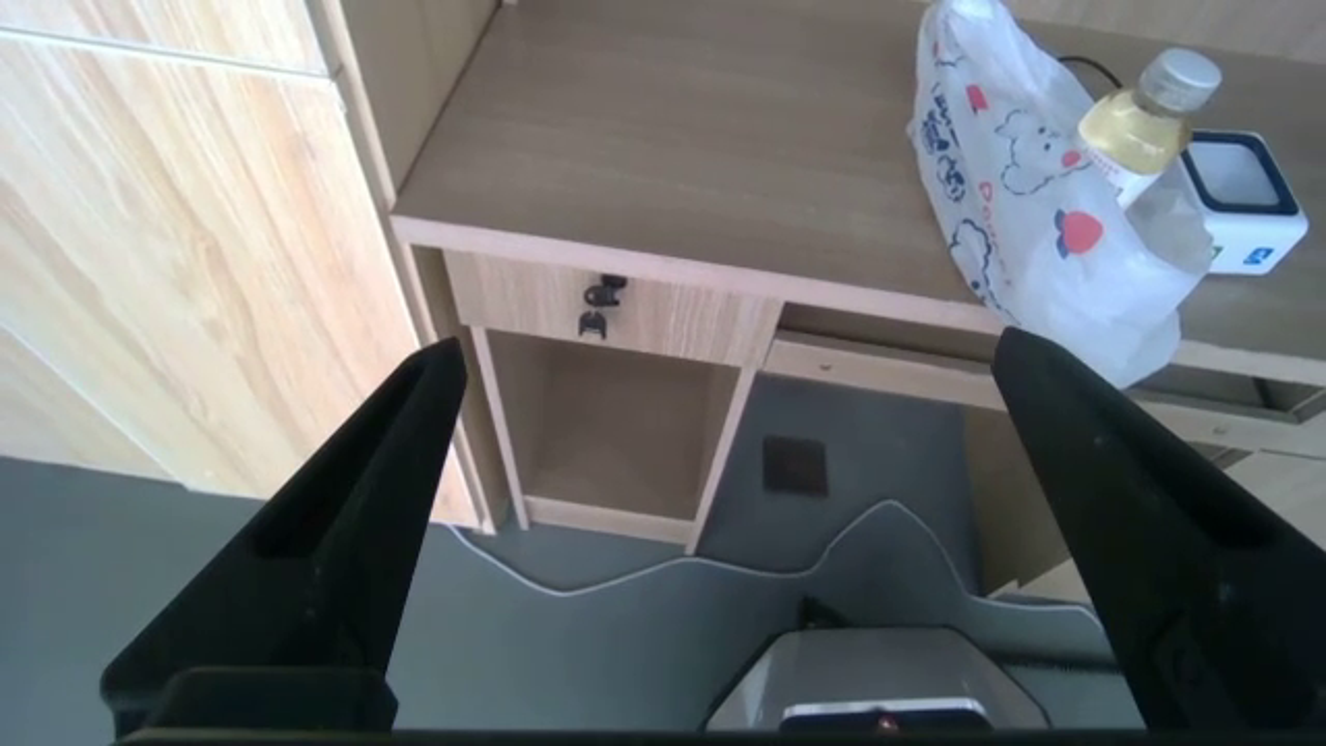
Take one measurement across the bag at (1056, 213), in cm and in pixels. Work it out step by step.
Real size: about 27.3 cm
Edge pixels: (918, 83), (1177, 328)
Size in the image = sqrt((1177 - 918)^2 + (328 - 83)^2) = 357 px
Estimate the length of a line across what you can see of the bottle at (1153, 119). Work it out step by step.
Real size: about 5.4 cm
Edge pixels: (1124, 90), (1182, 148)
Size in the image = sqrt((1182 - 1124)^2 + (148 - 90)^2) = 82 px
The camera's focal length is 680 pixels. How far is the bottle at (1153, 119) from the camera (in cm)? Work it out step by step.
Distance = focal length * real size / size in the image = 680 * 5.4 / 82 = 44.8 cm
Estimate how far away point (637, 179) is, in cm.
56.8
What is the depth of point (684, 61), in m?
0.676
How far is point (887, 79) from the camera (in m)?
0.695
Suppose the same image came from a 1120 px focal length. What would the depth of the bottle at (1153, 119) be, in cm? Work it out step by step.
Distance = focal length * real size / size in the image = 1120 * 5.4 / 82 = 73.8 cm
